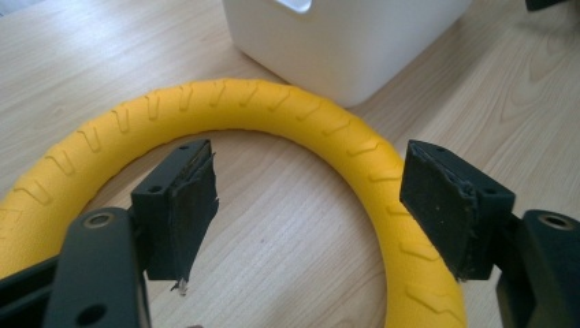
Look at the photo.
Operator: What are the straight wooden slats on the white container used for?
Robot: It has no wooden slats; it looks like smooth plastic.
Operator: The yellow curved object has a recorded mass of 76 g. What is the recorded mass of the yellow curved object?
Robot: The yellow curved object's recorded mass is 76 g.
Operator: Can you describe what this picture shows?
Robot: A black two-fingered gripper is held above a wood-grain surface, with a curved yellow ring-like object between and beyond its fingers and a white plastic container behind it.
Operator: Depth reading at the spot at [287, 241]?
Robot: 8.2 in
